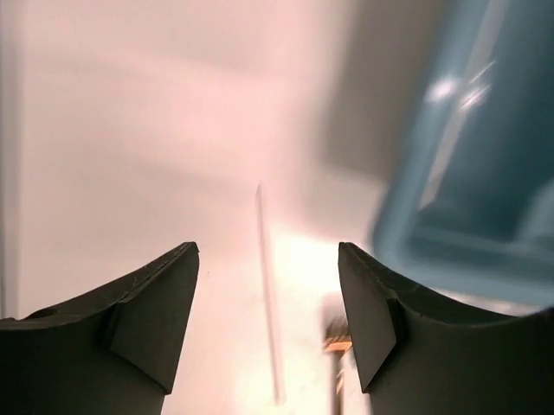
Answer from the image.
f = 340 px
Give me the range from the camera to the spot at [484, 31].

approximately 224 millimetres

Need the closer of the spot at [157, 98] and the spot at [328, 213] to the camera.

the spot at [157, 98]

Who's farther from the camera here, the spot at [55, 301] or the spot at [378, 304]?

the spot at [55, 301]

How far does the spot at [281, 192] lie from the point of view of this shot?

approximately 264 millimetres

Depth of the spot at [165, 240] from the viewer?

approximately 272 millimetres

